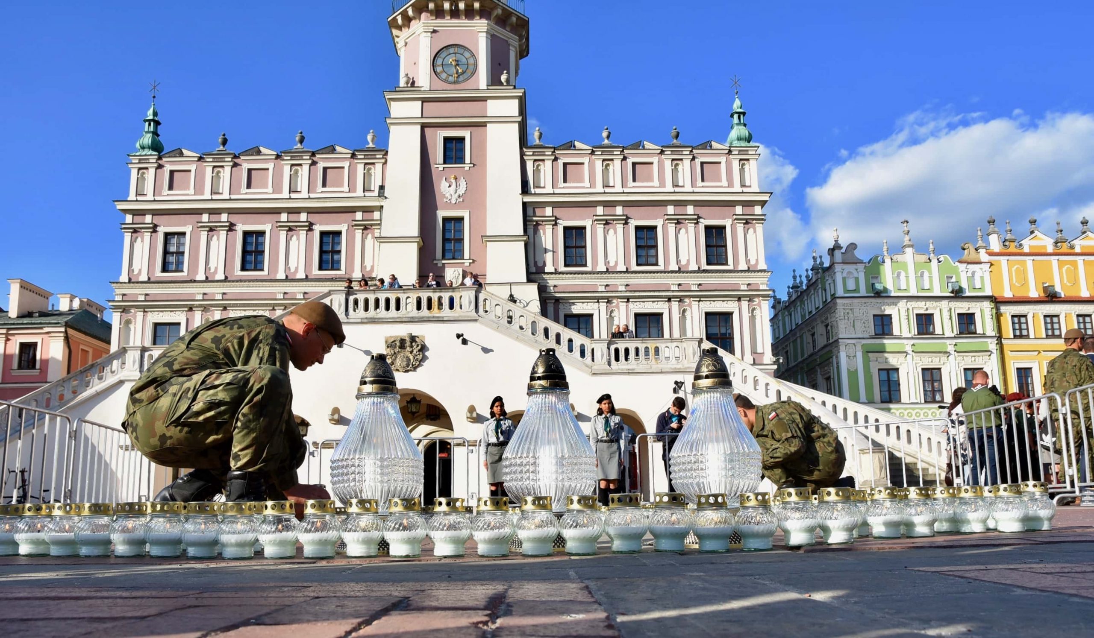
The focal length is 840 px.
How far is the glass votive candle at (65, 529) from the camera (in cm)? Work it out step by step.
Endpoints: (64, 503), (60, 556)
True size ≈ 31.3 cm
Size in pixels = √((64 − 60)² + (556 − 503)²) = 53 px
Depth = focal length × true size ÷ size in pixels = 840 × 31.3 ÷ 53 = 496.1 cm
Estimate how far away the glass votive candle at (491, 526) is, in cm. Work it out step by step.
Endpoints: (493, 496), (493, 556)
True size ≈ 31.8 cm
Size in pixels = 556 − 496 = 60 px
Depth = focal length × true size ÷ size in pixels = 840 × 31.8 ÷ 60 = 445.2 cm
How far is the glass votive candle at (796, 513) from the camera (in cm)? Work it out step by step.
Endpoints: (796, 487), (796, 546)
True size ≈ 34.4 cm
Size in pixels = 546 − 487 = 59 px
Depth = focal length × true size ÷ size in pixels = 840 × 34.4 ÷ 59 = 489.8 cm
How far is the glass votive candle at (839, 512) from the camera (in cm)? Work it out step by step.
Endpoints: (839, 487), (839, 543)
True size ≈ 32.8 cm
Size in pixels = 543 − 487 = 56 px
Depth = focal length × true size ÷ size in pixels = 840 × 32.8 ÷ 56 = 492.0 cm
